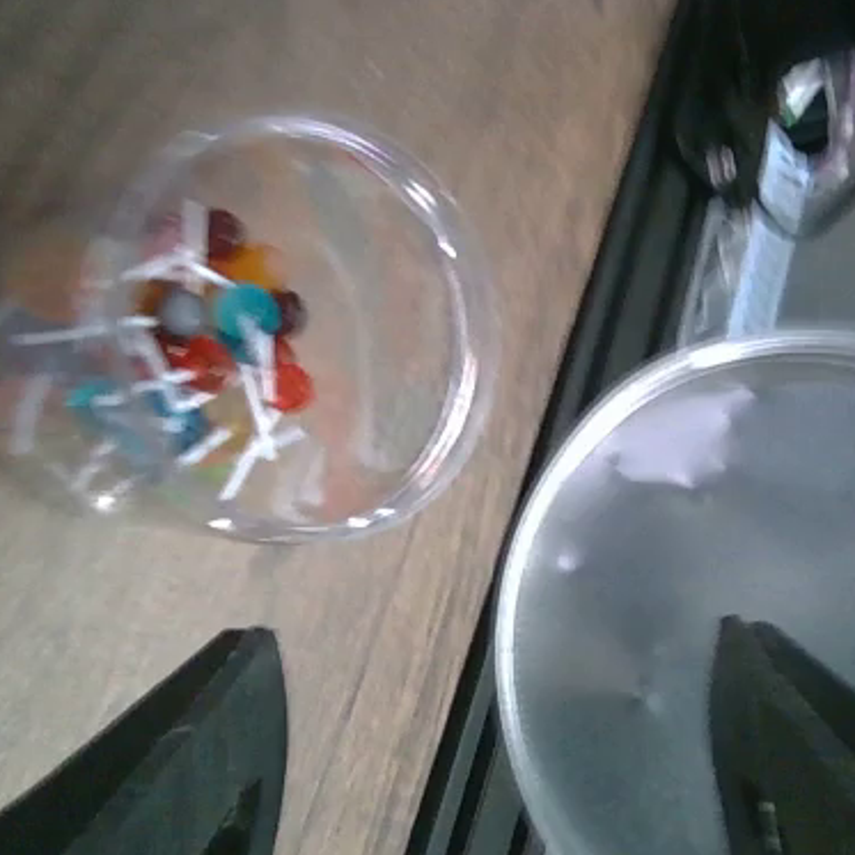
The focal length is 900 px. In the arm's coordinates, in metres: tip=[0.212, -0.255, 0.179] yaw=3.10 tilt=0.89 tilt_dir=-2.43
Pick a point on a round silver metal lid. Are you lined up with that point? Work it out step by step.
Round silver metal lid: pixel (782, 475)
Where the gripper would land, going straight down: (33, 561)
Error right in the image ~ 0.047 m
Error up in the image ~ 0.021 m
Image right, in the arm's axes = (cos(yaw), sin(yaw)) = (cos(3.10), sin(3.10)) = (-0.999, 0.042)
Image up, in the arm's axes = (-sin(yaw), cos(yaw)) = (-0.042, -0.999)
Move = error right * image right + error up * image up = 0.047 * (-0.999, 0.042) + 0.021 * (-0.042, -0.999) = (-0.048, -0.019) m
Goal = tip + move = (0.212, -0.255) + (-0.048, -0.019) = (0.164, -0.274) m
Distance to move = sqrt((-0.048)**2 + (-0.019)**2) = 0.052 m
Lined up (within 0.02 m)? 0.052 >= 0.02, so no
